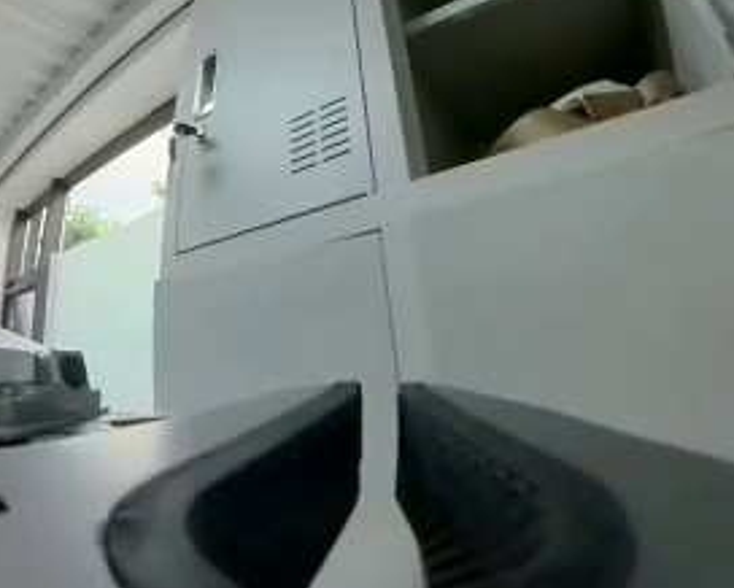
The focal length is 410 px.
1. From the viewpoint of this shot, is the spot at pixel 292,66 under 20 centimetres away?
no
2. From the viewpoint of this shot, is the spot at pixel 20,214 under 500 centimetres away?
yes
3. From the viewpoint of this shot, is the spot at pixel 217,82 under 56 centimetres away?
yes
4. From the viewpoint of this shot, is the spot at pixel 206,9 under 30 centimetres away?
no
